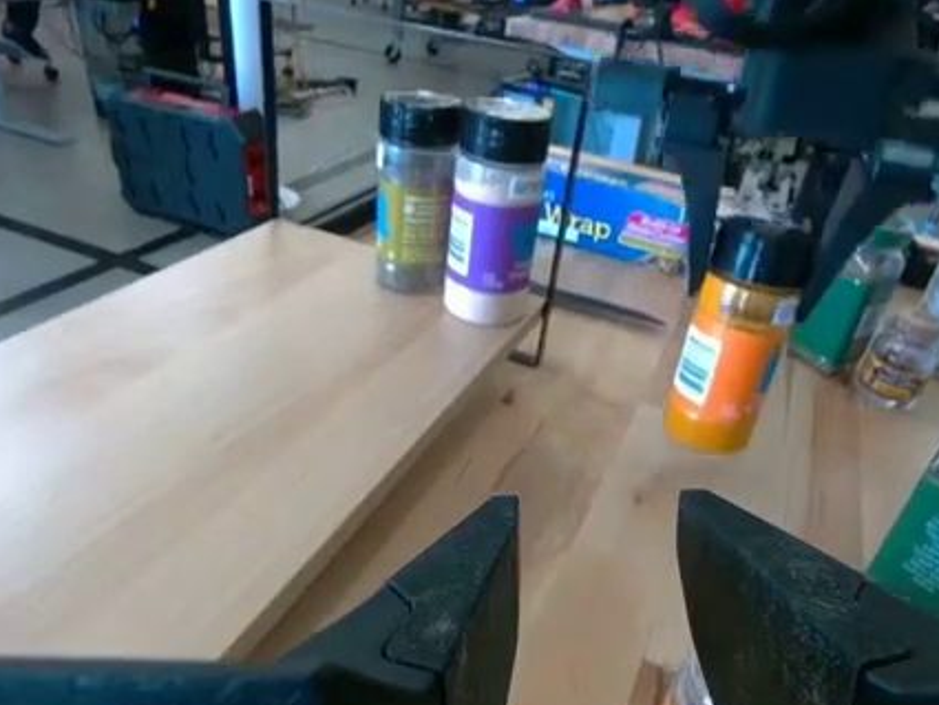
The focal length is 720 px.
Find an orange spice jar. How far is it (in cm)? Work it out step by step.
Pixel: (721, 356)
Edges: (700, 449), (772, 222)
Apparent size = √((772 − 700)² + (449 − 222)²) = 238 px
Physical size ≈ 11.4 cm
Distance = focal length × physical size / apparent size = 720 × 11.4 / 238 = 34.5 cm
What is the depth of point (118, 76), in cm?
306.0
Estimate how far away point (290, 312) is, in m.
0.380
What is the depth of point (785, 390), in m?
0.468
